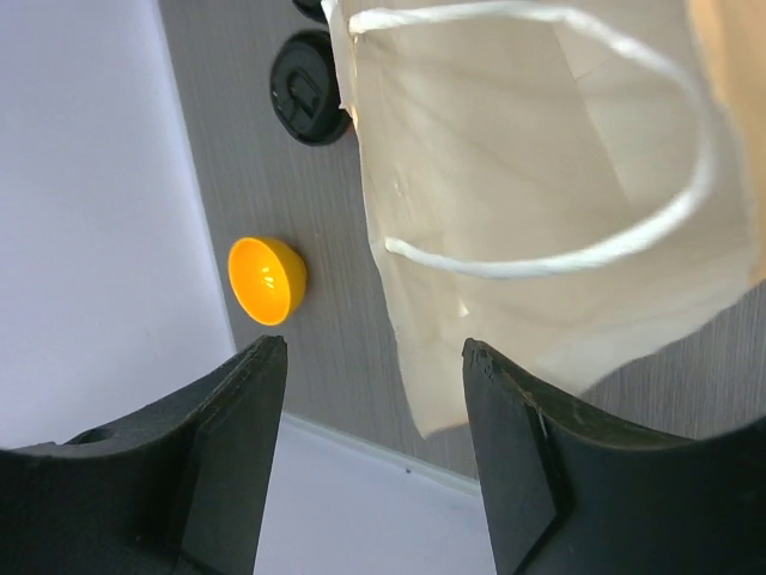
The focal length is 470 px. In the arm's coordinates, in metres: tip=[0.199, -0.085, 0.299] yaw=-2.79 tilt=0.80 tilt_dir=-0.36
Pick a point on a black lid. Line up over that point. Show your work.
Black lid: at (304, 83)
Where the gripper would land: (603, 203)
Offset right in the picture ≈ -0.215 m
Offset up in the picture ≈ 0.083 m
Picture right, in the arm's axes = (cos(yaw), sin(yaw)) = (cos(-2.79), sin(-2.79)) = (-0.939, -0.344)
Picture up, in the arm's axes = (-sin(yaw), cos(yaw)) = (0.344, -0.939)
Move = offset right · picture right + offset up · picture up = -0.215 · (-0.939, -0.344) + 0.083 · (0.344, -0.939) = (0.230, -0.004) m
New position = tip + move = (0.199, -0.085) + (0.230, -0.004) = (0.429, -0.089) m
Distance to move = √(0.230² + (-0.004)²) = 0.230 m
Lined up before the move (within 0.02 m)? 0.230 ≥ 0.02, so no
